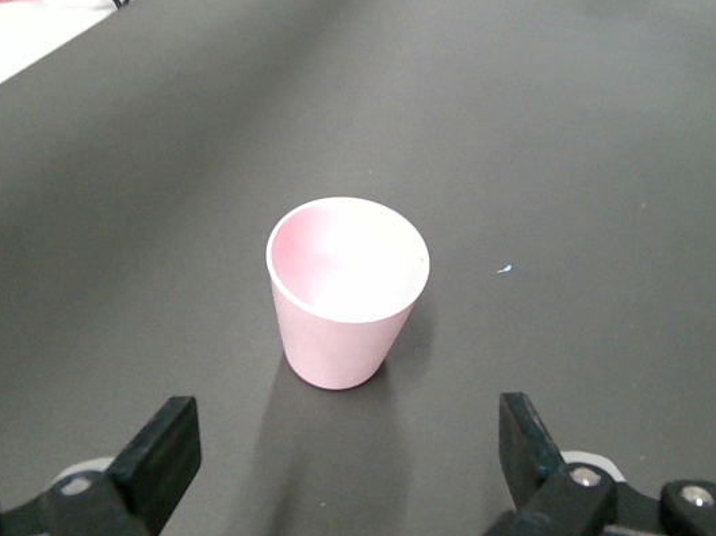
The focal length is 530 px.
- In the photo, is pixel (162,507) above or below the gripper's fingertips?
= Below.
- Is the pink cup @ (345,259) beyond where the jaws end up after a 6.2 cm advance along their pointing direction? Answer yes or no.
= Yes.
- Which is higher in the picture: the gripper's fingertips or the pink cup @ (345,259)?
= The pink cup @ (345,259).
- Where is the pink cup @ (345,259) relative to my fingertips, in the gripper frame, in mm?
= 11 left, 37 up and 121 forward
